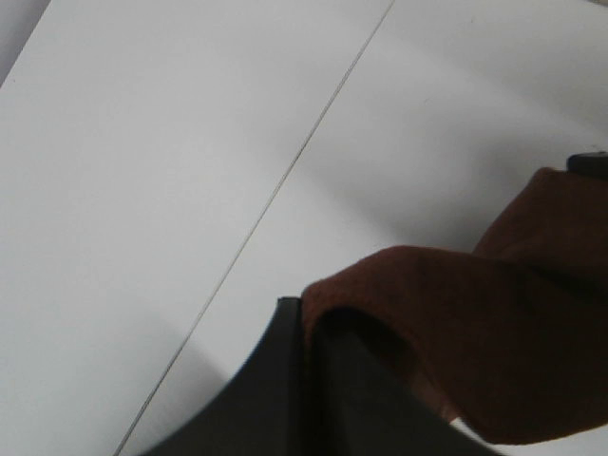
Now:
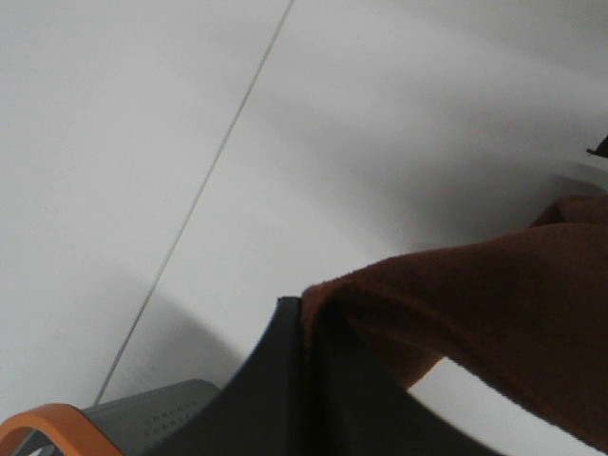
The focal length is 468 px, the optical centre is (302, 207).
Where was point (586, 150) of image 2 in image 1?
out of view
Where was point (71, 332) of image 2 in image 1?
[99, 373]
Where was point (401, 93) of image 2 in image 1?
[470, 164]
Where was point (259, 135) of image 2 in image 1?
[312, 191]
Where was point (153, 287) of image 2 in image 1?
[187, 338]
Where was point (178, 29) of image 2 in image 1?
[238, 75]
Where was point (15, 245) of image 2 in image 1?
[55, 275]
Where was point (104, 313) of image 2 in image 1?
[134, 359]
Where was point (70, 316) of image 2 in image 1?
[100, 357]
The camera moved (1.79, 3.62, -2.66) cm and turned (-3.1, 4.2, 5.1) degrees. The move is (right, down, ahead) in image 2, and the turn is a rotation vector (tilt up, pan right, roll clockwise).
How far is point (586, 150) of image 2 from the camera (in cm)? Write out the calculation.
Match in image 1: out of view, so can't triangulate
Estimated depth: about 37.4 cm
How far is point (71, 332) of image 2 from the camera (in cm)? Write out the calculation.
Match in image 1: (99, 373)
Lens distortion: small
Without the rotation = (99, 373) rotated by (3.1, -4.2, -5.1) degrees = (76, 369)
Parallax in y = 369 - 332 = 37 px
Pixels from centre = 369 - 207 = 162 px
Depth = (focal length * move down - pixels from centre * move ahead) / parallax = (468 * 3.62 - 162 * (-2.66)) / 37 = (1694.16 - (-430.92)) / 37 = 2125.08 / 37 = 57.4 cm
